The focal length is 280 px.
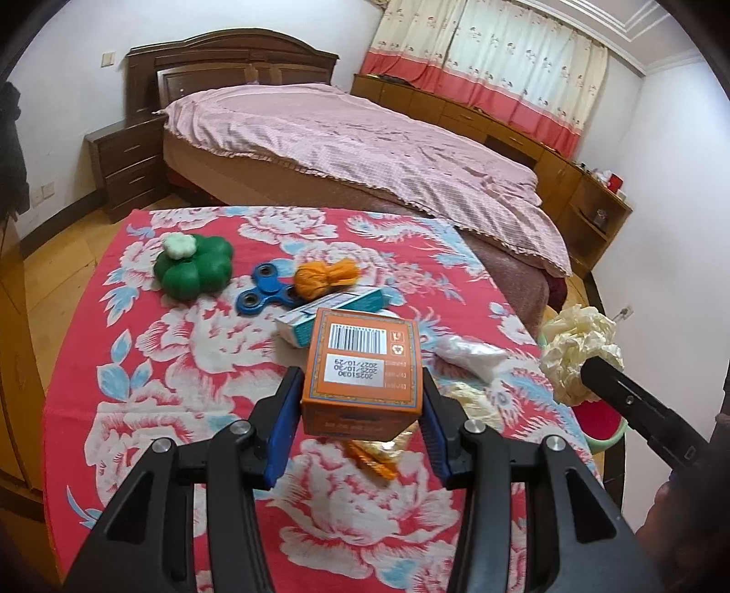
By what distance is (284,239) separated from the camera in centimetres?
35.0

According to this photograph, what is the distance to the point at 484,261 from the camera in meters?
0.709

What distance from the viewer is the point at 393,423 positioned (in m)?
0.102

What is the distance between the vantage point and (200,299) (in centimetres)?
25.1

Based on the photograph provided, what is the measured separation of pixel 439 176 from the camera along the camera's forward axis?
2.612ft

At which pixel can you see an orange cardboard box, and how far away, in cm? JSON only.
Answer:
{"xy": [363, 365], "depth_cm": 10.1}

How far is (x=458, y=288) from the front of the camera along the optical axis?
1.191 ft

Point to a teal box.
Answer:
(350,305)

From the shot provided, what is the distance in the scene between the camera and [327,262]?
0.338 metres

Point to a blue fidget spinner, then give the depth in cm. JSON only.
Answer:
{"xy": [269, 292], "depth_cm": 26.9}

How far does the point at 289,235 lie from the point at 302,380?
285 millimetres

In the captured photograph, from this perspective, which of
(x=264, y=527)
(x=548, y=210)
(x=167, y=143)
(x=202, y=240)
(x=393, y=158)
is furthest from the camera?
(x=548, y=210)

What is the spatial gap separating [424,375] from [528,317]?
0.781m

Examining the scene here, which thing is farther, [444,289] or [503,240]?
[503,240]

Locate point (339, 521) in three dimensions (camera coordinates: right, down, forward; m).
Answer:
(-0.015, 0.153, 0.152)

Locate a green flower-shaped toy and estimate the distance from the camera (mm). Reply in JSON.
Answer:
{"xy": [194, 269], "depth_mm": 243}

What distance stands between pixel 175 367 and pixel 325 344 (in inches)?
7.02

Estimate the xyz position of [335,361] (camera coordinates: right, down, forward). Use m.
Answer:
(-0.010, 0.022, 0.100)

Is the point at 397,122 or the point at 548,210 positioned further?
the point at 548,210

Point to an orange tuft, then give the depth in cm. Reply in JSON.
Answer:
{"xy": [324, 278], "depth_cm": 27.7}

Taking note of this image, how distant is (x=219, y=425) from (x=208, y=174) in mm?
1209

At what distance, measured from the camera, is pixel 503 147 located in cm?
231.2

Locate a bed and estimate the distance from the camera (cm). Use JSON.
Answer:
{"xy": [365, 151], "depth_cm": 85.2}
